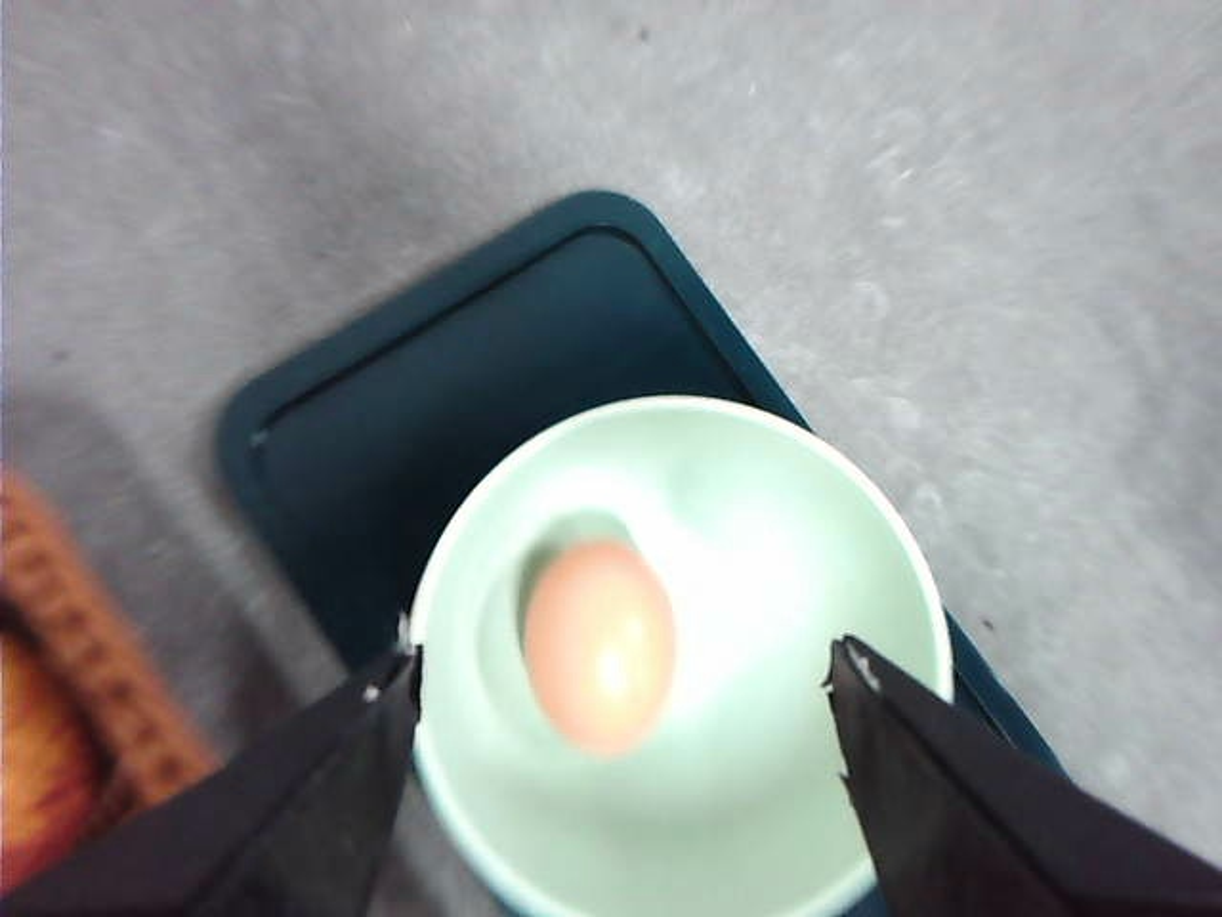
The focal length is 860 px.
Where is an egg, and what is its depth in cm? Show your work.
Location: (600, 621)
Opposite edges: (599, 541), (599, 755)
Span in the image = 755 - 541 = 214 px
Actual span ~ 6.2 cm
Distance from the camera = focal length * actual span / span in the image = 860 * 6.2 / 214 = 24.9 cm
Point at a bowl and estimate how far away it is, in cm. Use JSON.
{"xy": [774, 545], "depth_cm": 26.3}
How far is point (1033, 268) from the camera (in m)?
0.321
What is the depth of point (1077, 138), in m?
0.334
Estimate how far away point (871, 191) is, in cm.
32.1
